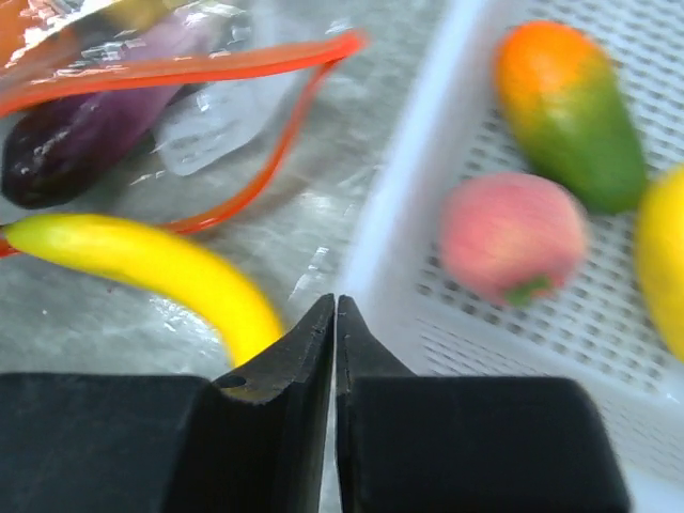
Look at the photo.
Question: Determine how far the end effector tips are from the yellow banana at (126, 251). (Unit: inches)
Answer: around 5.1 in

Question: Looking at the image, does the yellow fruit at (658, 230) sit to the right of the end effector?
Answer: yes

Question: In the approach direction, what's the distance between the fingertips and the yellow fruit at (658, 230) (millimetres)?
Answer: around 80 mm

